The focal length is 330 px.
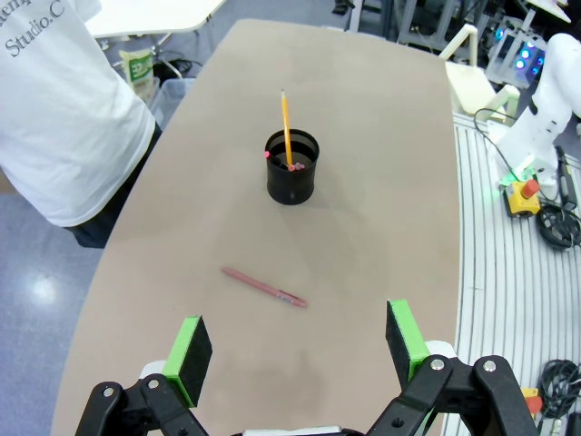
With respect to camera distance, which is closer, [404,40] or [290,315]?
[290,315]

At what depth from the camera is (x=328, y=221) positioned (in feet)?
1.801

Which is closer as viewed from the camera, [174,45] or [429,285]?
[429,285]

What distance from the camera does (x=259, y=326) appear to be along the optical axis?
1.539ft

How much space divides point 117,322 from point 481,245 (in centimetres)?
76.2

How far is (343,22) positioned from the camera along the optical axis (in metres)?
2.436

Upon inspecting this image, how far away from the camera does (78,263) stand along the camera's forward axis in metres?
1.458

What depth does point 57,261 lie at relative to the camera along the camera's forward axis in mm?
1459

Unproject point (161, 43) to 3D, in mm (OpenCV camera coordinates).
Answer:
(-971, -1338, 2048)

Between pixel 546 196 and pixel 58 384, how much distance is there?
2.109 m

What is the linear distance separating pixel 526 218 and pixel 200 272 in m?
0.791

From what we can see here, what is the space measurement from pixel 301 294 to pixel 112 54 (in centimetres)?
283.8

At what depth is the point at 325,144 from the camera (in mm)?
620

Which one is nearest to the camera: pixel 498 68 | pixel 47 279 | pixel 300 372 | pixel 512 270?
pixel 300 372

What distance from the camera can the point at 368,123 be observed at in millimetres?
649

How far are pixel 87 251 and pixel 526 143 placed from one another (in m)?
1.892

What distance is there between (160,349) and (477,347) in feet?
1.983

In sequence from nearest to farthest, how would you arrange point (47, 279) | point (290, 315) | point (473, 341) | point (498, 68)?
point (290, 315) < point (473, 341) < point (47, 279) < point (498, 68)

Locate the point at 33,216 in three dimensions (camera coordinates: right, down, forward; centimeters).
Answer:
(-158.7, -4.7, 157.4)

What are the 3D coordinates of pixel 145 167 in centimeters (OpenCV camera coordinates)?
(-28.3, -10.9, 58.9)

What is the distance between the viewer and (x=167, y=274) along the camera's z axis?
49.8 cm

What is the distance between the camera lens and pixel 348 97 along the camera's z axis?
0.682m

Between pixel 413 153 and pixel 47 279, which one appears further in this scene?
pixel 47 279
